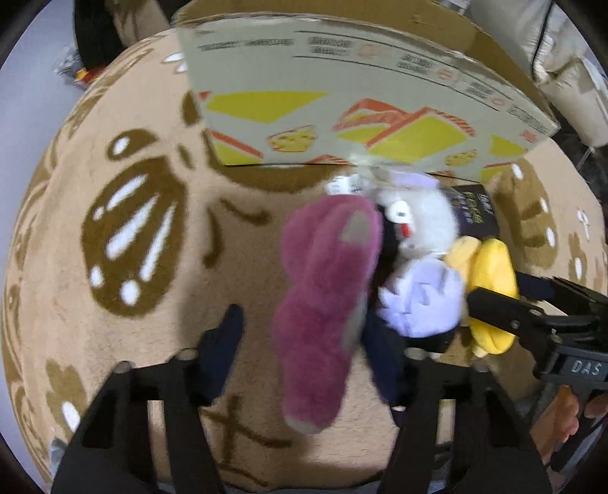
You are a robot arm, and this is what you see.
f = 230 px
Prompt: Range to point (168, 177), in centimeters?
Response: Point (168, 177) sits about 15.0 cm away.

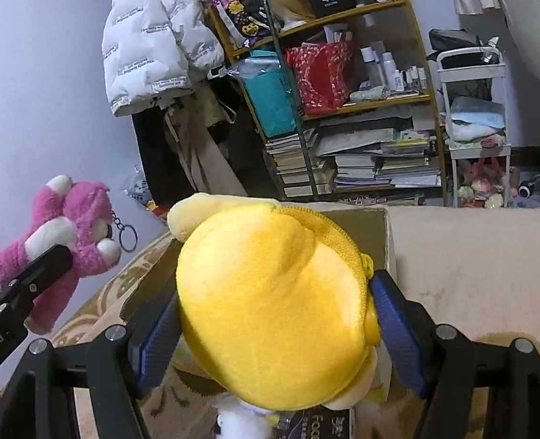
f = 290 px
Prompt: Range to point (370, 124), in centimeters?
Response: Point (370, 124) sits about 100.0 cm away.

